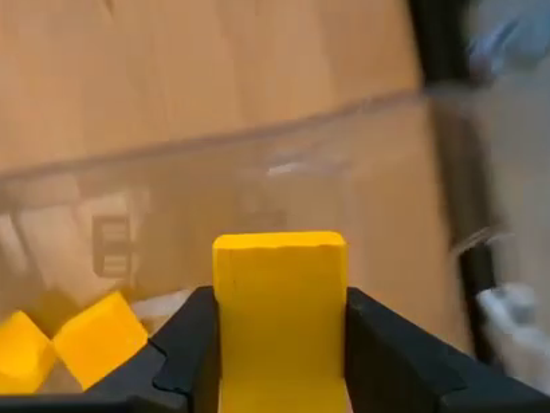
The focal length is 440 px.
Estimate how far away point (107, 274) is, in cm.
22.6
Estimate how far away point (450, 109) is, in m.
0.253
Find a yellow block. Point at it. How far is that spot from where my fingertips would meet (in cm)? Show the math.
Where the fingertips would meet: pixel (277, 311), depth ~ 11.0 cm
Yellow block: pixel (101, 338), depth ~ 20.7 cm
Ahead = object depth - fingertip depth = 20.7 - 11.0 = 9.7 cm
Right of the fingertips ~ -7.5 cm
Down from the fingertips ~ 3.0 cm
Total distance = sqrt(ahead**2 + right**2 + down**2) = sqrt(9.7**2 + (-7.5)**2 + 3.0**2) = 12.6 cm
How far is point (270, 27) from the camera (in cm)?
23.2
